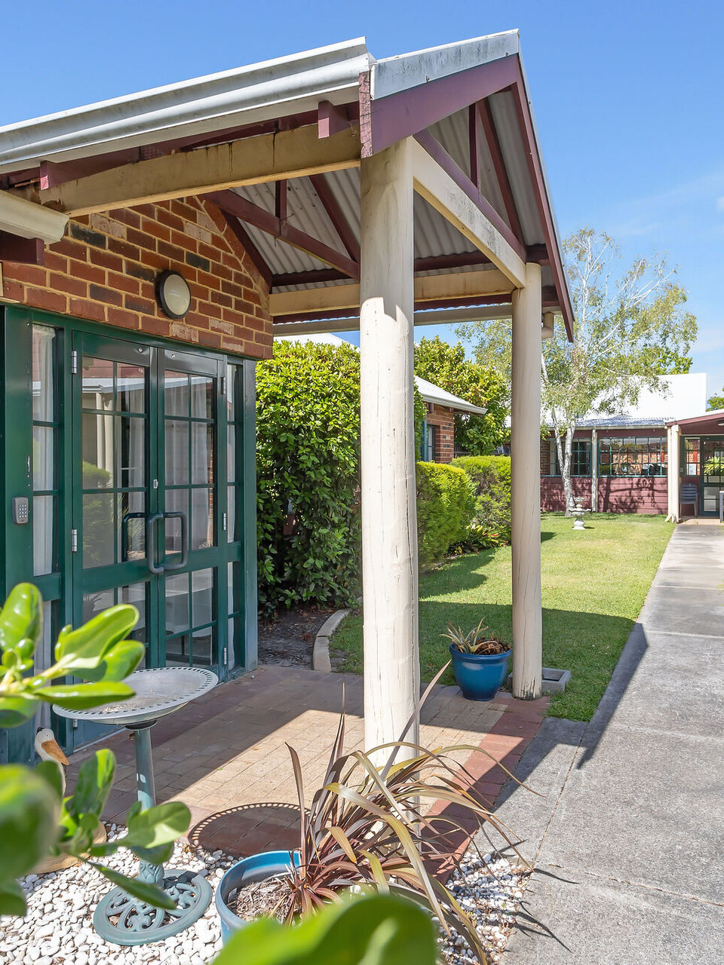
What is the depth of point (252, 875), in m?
2.500
